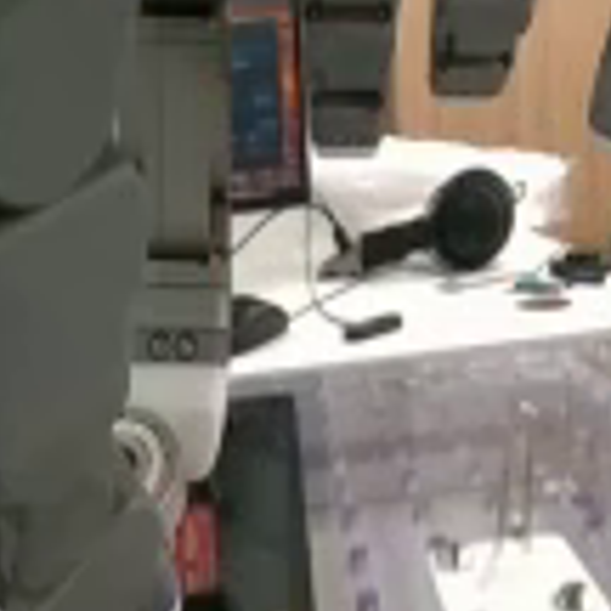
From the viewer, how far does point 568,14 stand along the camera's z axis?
2.489 meters

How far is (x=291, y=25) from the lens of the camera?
3.307ft

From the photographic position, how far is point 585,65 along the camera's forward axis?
2512 mm

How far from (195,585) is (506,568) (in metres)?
0.083

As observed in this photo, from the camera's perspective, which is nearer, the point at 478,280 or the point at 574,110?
the point at 478,280

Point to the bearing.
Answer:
(155, 455)

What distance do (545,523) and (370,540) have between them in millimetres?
56

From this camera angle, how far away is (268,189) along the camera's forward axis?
3.328 ft

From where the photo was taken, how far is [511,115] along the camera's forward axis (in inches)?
98.67

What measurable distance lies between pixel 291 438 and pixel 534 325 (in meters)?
0.485

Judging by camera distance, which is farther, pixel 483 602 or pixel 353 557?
pixel 353 557

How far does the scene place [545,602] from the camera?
19.0 cm

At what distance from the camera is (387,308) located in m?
0.862

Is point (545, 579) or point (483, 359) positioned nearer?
point (545, 579)

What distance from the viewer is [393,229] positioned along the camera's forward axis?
3.446ft

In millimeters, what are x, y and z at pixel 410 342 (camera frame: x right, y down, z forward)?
(98, 27, 734)

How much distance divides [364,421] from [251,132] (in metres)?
0.708

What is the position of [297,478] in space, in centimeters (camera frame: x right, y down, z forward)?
(-0.3, 4.6, 27.4)
